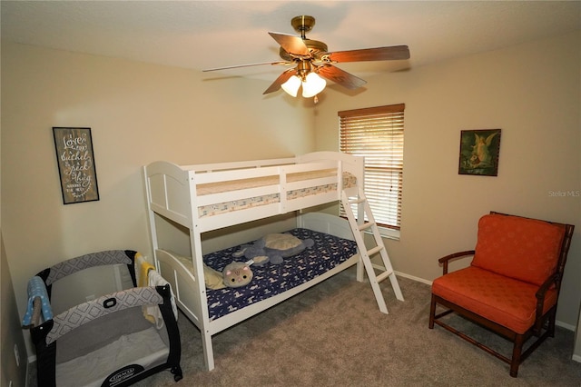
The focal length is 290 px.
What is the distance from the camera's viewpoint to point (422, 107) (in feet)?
10.3

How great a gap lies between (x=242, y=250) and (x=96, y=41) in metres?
2.26

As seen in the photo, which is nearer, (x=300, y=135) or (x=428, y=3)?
(x=428, y=3)

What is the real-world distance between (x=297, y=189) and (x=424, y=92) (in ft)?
6.00

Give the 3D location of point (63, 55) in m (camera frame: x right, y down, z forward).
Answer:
(-1.80, -1.09, 2.27)

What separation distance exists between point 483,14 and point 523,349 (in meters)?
2.51

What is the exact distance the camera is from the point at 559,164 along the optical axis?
7.86ft

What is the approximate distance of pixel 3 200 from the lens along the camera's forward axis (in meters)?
2.12

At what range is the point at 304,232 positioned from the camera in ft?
12.5

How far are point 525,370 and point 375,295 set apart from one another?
1216mm

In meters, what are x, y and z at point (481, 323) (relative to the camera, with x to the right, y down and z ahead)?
(1.48, 1.01, 2.21)

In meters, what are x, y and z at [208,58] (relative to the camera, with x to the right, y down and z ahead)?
(-0.75, -1.23, 2.60)

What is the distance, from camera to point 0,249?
1.99 metres

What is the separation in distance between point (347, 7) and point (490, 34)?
4.35 feet

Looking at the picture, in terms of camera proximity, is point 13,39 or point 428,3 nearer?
point 428,3

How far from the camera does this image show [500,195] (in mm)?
2736

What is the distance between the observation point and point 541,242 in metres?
2.34

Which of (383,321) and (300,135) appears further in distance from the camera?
(300,135)

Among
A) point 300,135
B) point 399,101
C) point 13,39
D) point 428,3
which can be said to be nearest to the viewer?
point 428,3

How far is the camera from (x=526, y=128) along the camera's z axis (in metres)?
2.52

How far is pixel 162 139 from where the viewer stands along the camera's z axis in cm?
283

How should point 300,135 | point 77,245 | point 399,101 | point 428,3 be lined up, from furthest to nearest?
point 300,135, point 399,101, point 77,245, point 428,3

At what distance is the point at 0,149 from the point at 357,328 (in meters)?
3.17
